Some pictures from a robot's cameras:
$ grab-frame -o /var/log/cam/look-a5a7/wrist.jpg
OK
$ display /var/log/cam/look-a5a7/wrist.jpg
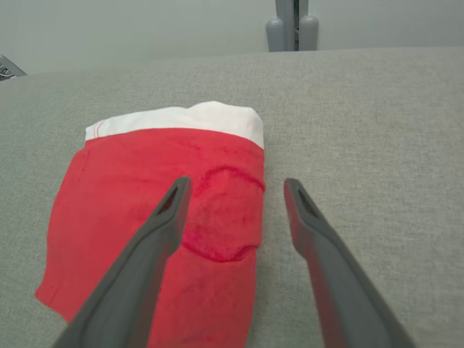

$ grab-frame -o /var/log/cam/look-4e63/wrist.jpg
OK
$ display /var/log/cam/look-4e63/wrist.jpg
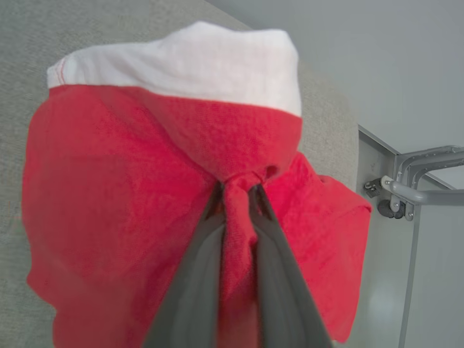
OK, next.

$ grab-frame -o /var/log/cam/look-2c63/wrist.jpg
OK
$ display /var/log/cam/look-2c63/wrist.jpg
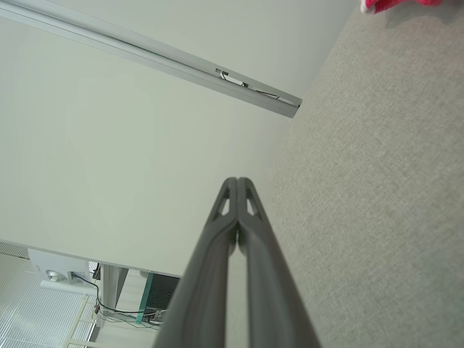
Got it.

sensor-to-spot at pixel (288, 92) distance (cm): 65
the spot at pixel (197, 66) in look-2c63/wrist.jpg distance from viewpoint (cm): 62
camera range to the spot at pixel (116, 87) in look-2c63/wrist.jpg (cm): 65
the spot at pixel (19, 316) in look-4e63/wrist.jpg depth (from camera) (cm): 15
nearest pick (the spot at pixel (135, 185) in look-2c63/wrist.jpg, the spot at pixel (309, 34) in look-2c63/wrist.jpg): spot at pixel (309, 34) in look-2c63/wrist.jpg
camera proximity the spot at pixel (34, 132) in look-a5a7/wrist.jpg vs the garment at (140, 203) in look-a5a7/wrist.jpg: garment at (140, 203) in look-a5a7/wrist.jpg
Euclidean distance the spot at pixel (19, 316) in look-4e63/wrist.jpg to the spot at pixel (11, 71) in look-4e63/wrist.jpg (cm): 16
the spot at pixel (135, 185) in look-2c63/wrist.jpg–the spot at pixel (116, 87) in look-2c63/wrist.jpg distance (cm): 35
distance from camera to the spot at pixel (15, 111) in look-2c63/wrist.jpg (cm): 71
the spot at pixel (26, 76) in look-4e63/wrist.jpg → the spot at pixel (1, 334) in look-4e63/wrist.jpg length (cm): 17
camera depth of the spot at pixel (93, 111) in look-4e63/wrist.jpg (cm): 12
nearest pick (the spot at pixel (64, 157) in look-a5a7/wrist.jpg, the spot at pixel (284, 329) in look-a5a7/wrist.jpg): spot at pixel (284, 329) in look-a5a7/wrist.jpg
